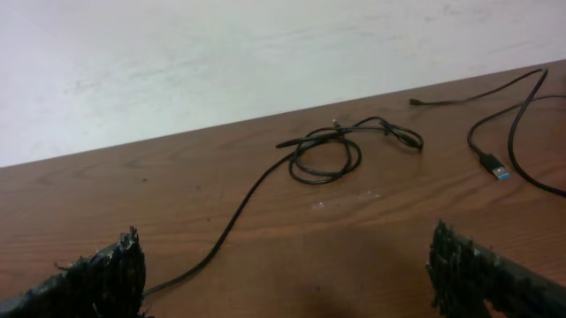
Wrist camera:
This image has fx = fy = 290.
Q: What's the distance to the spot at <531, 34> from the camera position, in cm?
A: around 53.8cm
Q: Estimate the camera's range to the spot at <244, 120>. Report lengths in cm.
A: around 61.6cm
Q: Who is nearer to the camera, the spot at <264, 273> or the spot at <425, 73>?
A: the spot at <264, 273>
